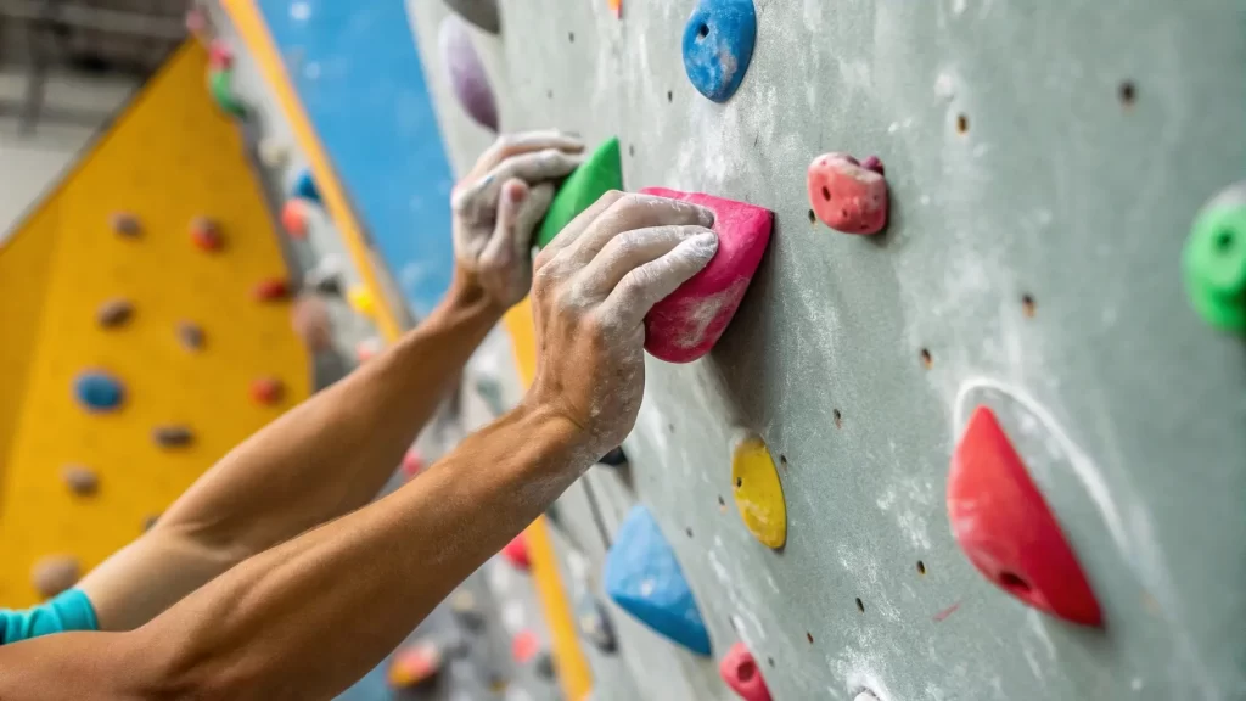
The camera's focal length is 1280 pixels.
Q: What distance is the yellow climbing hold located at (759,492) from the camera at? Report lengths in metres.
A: I'd say 1.055 metres.
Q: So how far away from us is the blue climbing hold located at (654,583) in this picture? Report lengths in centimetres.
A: About 132.1 centimetres from the camera.
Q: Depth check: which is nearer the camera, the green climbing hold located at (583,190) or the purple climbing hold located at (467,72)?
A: The green climbing hold is closer.
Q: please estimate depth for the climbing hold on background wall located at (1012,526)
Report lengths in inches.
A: 30.6 inches from the camera.
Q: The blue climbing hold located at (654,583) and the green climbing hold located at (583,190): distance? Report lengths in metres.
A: That's roughly 0.429 metres.
